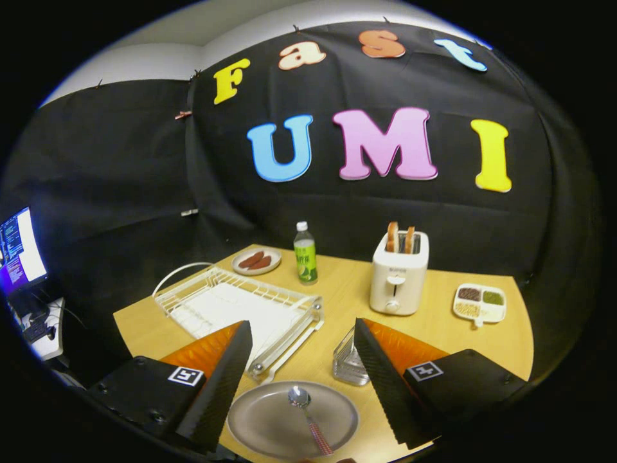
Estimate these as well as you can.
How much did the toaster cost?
Can't tell from the photo.
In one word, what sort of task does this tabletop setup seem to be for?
Breakfast
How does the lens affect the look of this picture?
It is a wide fisheye view with curved lines and dark, rounded corners.
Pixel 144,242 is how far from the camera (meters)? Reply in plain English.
Close to 0.850 metres.
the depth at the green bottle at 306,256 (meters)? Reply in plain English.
The depth is 0.593 metres.
